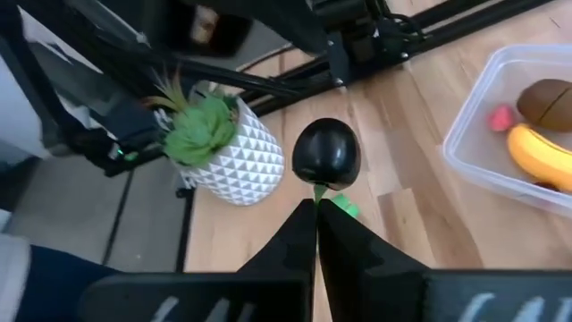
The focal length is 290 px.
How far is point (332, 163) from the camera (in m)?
0.106
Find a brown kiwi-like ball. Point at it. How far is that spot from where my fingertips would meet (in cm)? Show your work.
Where the fingertips would meet: pixel (319, 210), depth ≈ 10.9 cm
Brown kiwi-like ball: pixel (545, 99), depth ≈ 29.8 cm
Ahead = object depth - fingertip depth = 29.8 - 10.9 = 18.9 cm
Right of the fingertips ≈ 25.3 cm
Down from the fingertips ≈ -8.2 cm
Straight-line distance = sqrt(ahead^2 + right^2 + down^2) = sqrt(18.9^2 + 25.3^2 + (-8.2)^2) = 32.6 cm
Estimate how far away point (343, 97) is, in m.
0.489
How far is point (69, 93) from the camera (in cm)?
144.4
